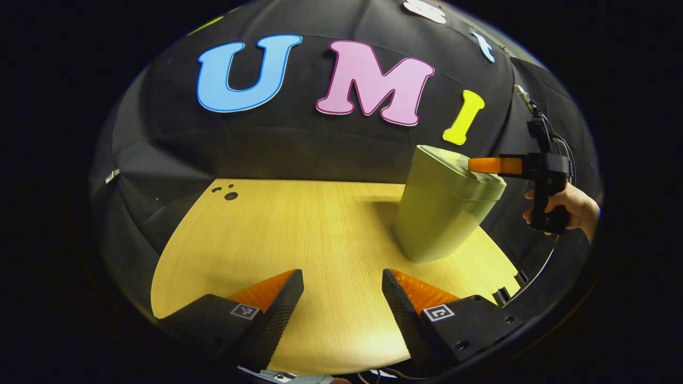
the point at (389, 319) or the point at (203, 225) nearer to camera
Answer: The point at (389, 319)
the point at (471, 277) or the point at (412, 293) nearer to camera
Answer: The point at (412, 293)
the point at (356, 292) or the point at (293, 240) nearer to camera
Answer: The point at (356, 292)
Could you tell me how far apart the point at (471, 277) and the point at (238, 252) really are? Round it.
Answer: 64 centimetres
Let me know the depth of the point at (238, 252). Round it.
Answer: 34 centimetres
